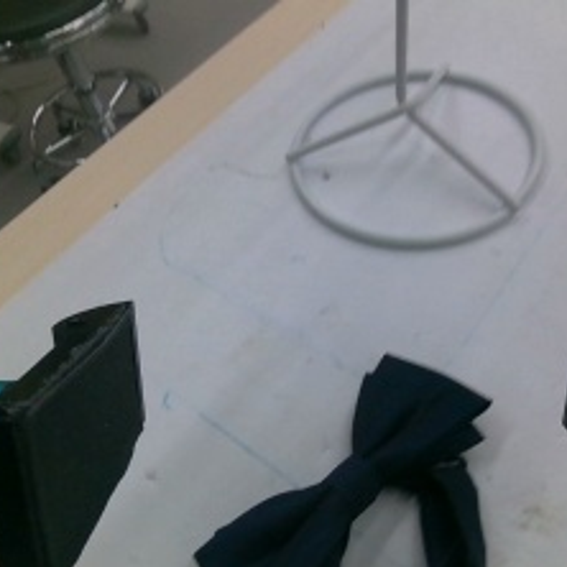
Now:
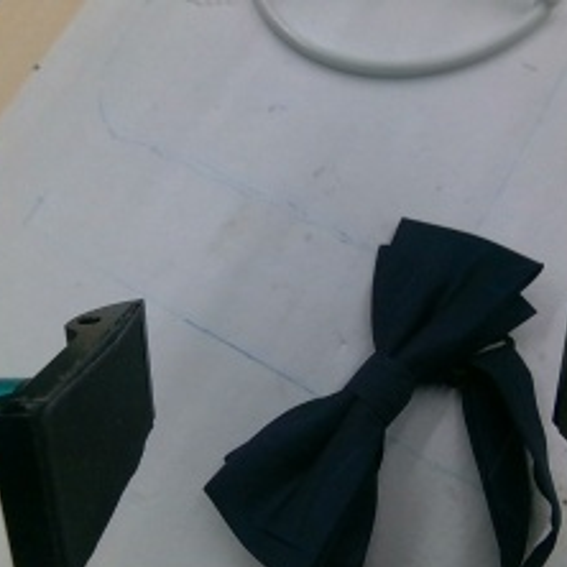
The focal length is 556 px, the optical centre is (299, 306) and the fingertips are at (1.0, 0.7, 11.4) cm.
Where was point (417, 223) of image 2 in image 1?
[396, 359]
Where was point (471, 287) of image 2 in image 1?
[433, 412]
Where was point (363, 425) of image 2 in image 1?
[334, 511]
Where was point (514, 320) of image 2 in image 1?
[466, 443]
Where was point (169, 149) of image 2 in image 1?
[209, 279]
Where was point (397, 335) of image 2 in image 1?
[371, 442]
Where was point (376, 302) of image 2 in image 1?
[357, 417]
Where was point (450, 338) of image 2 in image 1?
[414, 448]
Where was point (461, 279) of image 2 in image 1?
[425, 405]
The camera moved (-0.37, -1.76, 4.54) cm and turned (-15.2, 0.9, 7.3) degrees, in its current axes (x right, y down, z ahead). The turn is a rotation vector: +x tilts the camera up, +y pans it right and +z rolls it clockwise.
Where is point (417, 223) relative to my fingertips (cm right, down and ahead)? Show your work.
Match in image 1: (396, 359)
Lens distortion: small
Without the rotation = (396, 359) rotated by (15.2, -0.9, -7.3) degrees = (385, 198)
Parallax in x = 385 − 417 = -32 px
Pixels from centre = 385 − 299 = 86 px
Depth = (focal length × move right − pixels from centre × move ahead) / parallax = (556 × (-0.37) − 86 × 4.54) / (-32) = (-205.72 − 390.44) / (-32) = -596.16 / (-32) = 18.6 cm
Right of the camera = (x − centre x) × depth / focal length = (417 − 299) × 18.6 / 556 = 3.9 cm
Down from the camera = (y − centre y) × depth / focal length = (223 − 306) × 18.6 / 556 = -2.8 cm
From the fingertips = (right, down, depth) − fingertips = (3.9, -2.8, 18.6) − (1.0, 0.7, 11.4) = (2.9, -3.5, 7.2) cm
Would the fingertips close on that exact spot? no
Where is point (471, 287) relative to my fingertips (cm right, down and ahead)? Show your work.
Match in image 1: (433, 412)
Lens distortion: small
Without the rotation = (433, 412) rotated by (15.2, -0.9, -7.3) degrees = (425, 246)
Parallax in x = 425 − 471 = -46 px
Pixels from centre = 425 − 299 = 126 px
Depth = (focal length × move right − pixels from centre × move ahead) / parallax = (556 × (-0.37) − 126 × 4.54) / (-46) = (-205.72 − 572.04) / (-46) = -777.76 / (-46) = 16.9 cm
Right of the camera = (x − centre x) × depth / focal length = (471 − 299) × 16.9 / 556 = 5.2 cm
Down from the camera = (y − centre y) × depth / focal length = (287 − 306) × 16.9 / 556 = -0.6 cm
From the fingertips = (right, down, depth) − fingertips = (5.2, -0.6, 16.9) − (1.0, 0.7, 11.4) = (4.2, -1.3, 5.5) cm
Would the fingertips close on that exact spot? no
